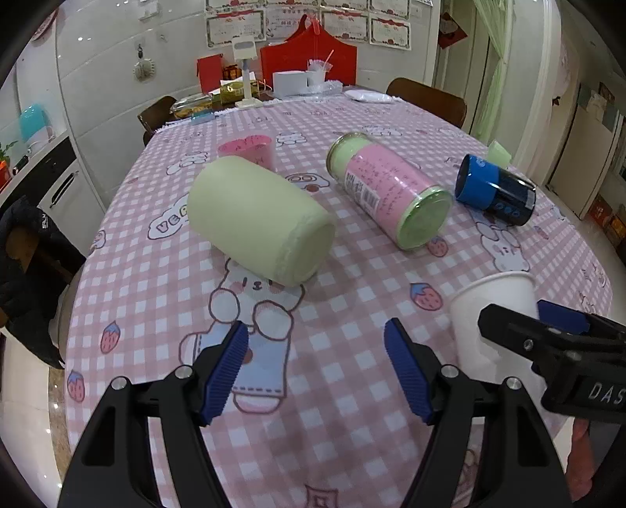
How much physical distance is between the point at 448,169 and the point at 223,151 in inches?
13.35

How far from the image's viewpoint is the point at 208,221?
6.40 inches

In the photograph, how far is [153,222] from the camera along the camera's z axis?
243mm

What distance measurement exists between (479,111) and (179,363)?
2516 mm

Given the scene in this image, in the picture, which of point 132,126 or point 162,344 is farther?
point 132,126

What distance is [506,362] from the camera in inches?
3.62

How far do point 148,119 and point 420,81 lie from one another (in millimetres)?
1498

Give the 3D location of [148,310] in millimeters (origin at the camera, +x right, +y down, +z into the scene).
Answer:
(-144, 42, 168)

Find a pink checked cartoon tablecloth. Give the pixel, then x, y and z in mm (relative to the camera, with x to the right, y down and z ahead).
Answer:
[352,390], at (24, 83, 137)

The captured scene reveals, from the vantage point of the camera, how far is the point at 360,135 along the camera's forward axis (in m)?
0.239

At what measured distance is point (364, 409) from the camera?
0.420 feet

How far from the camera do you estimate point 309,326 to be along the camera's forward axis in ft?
0.547

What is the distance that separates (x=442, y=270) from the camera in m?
0.199

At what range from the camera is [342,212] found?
0.249 meters

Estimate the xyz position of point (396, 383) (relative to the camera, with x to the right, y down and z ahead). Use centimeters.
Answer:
(5.4, 8.1, 13.8)

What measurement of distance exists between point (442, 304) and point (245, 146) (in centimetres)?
23.9

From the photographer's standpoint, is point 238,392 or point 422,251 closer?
point 238,392

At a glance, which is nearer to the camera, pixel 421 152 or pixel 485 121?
pixel 421 152
